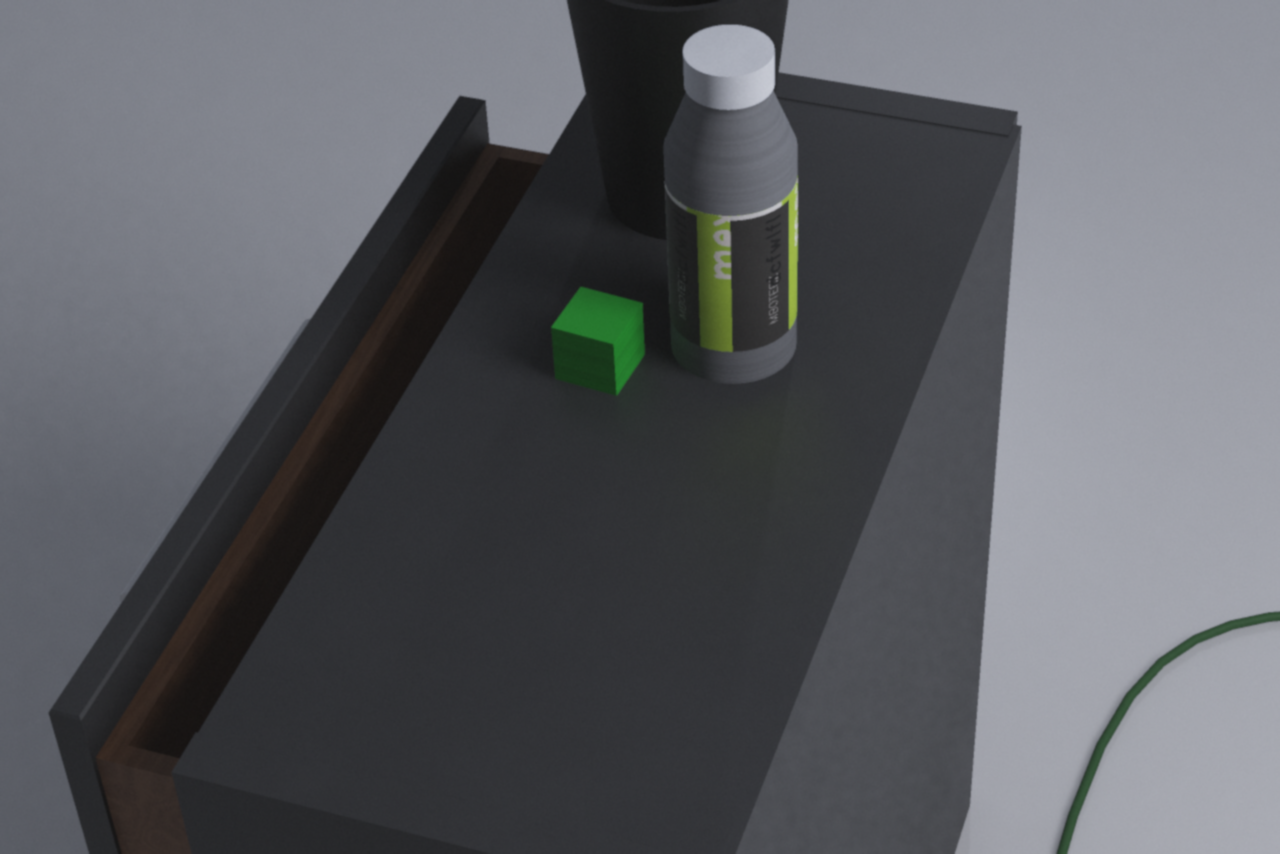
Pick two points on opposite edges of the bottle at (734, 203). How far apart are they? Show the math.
Real size: about 4.5 cm
Endpoints: (665, 206), (797, 202)
Size in pixels = sqrt((797 - 665)^2 + (206 - 202)^2) = 132 px
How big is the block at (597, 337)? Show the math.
Real size: about 3.3 cm
Endpoints: (585, 386), (609, 295)
Size in pixels = sqrt((609 - 585)^2 + (386 - 295)^2) = 94 px
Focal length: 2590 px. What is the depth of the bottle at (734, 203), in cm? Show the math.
Distance from the camera = focal length * real size / size in pixels = 2590 * 4.5 / 132 = 88.3 cm
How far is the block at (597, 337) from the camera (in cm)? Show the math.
Distance from the camera = focal length * real size / size in pixels = 2590 * 3.3 / 94 = 90.9 cm
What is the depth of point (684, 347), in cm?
91.7
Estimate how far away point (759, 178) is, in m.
0.860
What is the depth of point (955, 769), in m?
1.223
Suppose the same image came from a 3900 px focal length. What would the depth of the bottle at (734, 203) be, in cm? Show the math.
Distance from the camera = focal length * real size / size in pixels = 3900 * 4.5 / 132 = 133.0 cm
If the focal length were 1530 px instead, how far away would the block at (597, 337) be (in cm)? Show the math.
Distance from the camera = focal length * real size / size in pixels = 1530 * 3.3 / 94 = 53.7 cm
